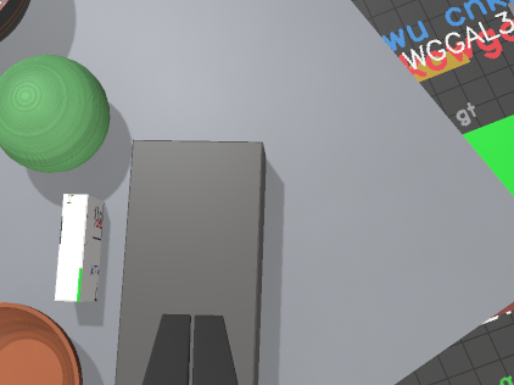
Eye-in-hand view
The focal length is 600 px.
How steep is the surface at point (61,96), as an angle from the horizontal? 33°
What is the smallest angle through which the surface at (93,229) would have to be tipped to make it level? 90°
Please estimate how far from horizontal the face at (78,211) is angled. 1°
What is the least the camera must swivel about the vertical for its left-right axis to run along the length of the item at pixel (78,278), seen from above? 88°
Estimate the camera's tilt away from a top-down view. 10°
